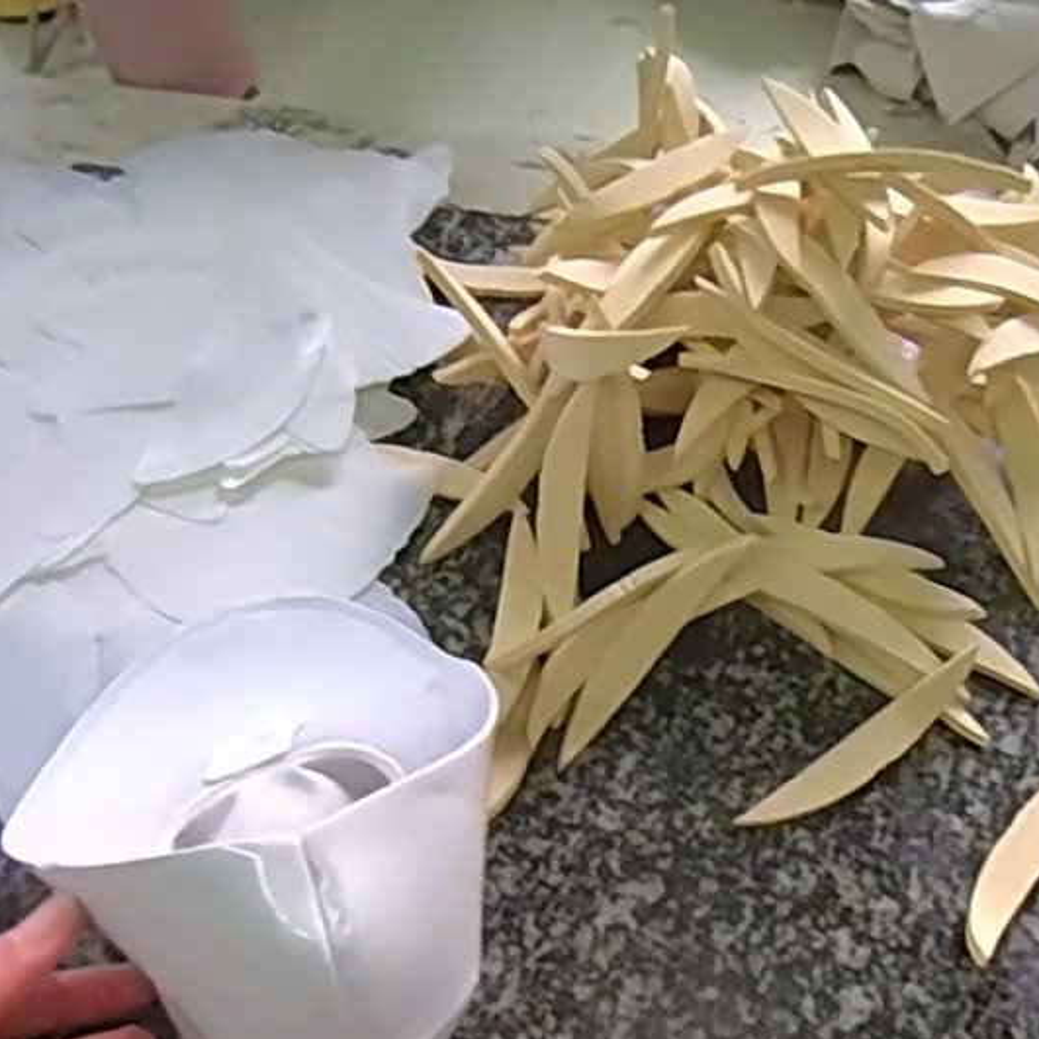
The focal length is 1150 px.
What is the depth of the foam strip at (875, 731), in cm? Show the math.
Edges: (740, 826), (976, 647)
Actual size ≈ 9.1 cm
Size in the image = sqrt((976 - 740)^2 + (826 - 647)^2) = 296 px
Depth = focal length * actual size / size in the image = 1150 * 9.1 / 296 = 35.4 cm
